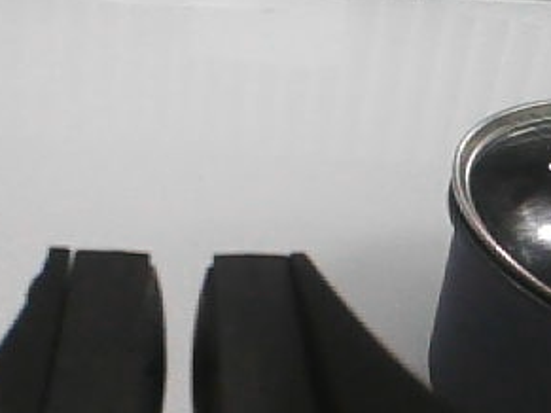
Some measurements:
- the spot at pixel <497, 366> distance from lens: 33 cm.
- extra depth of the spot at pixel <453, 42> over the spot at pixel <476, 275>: 43 cm.
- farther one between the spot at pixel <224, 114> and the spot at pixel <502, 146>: The spot at pixel <224, 114>.
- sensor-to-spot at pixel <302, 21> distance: 76 cm.
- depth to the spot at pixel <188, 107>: 60 cm.
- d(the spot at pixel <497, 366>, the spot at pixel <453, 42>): 47 cm.
